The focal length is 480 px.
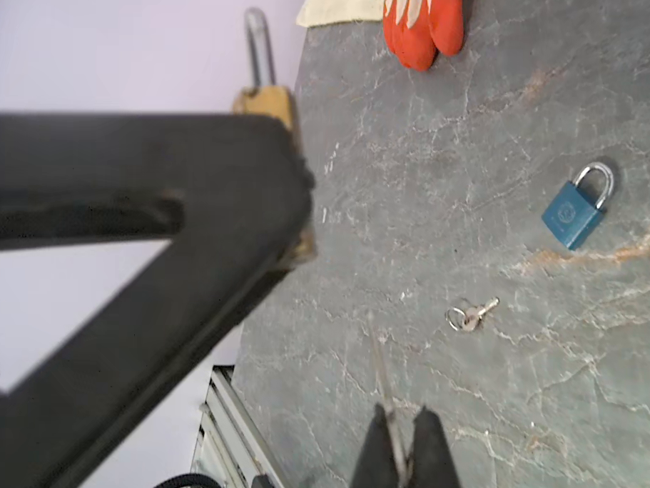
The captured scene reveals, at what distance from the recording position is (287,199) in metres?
0.066

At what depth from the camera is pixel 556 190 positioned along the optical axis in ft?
0.819

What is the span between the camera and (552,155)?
0.254 meters

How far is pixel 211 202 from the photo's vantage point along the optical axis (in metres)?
0.064

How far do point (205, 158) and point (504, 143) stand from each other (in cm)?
26.3

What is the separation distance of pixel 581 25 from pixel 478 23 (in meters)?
0.093

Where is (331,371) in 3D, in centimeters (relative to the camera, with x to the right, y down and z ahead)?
(1.0, 10.1, 44.7)

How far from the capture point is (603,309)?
0.221m

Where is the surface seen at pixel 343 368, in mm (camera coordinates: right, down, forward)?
(20, 95, 429)

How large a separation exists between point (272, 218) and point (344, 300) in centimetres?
38.2

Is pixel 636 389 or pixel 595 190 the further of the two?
pixel 595 190

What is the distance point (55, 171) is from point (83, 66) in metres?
0.607

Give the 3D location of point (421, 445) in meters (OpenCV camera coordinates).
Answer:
(0.017, 0.031, 0.086)

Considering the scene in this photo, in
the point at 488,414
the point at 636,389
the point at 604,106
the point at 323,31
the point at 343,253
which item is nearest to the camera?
the point at 636,389

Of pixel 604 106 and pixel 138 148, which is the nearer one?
pixel 138 148

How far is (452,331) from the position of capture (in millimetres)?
314

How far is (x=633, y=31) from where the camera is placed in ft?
0.702

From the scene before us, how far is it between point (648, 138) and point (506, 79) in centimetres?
10.8

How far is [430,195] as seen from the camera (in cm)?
35.0

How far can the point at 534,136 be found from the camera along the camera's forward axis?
0.266 meters

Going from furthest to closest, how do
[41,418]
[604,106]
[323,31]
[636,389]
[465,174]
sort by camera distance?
[323,31], [465,174], [604,106], [636,389], [41,418]

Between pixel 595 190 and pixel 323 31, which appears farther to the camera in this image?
pixel 323 31

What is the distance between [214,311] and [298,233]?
0.044 ft
